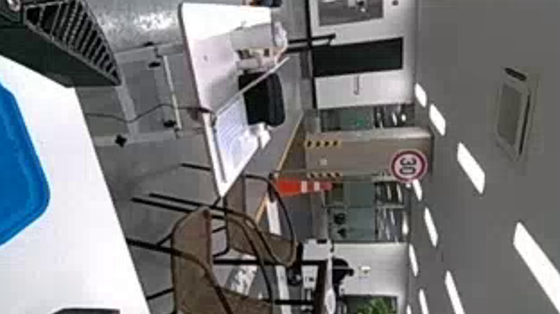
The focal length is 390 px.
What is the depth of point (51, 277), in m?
0.498
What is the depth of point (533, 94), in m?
3.486
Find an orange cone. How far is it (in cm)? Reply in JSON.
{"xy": [302, 185], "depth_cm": 515.6}
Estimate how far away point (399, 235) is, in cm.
1009.0
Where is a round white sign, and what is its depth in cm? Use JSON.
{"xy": [410, 165], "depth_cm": 498.4}
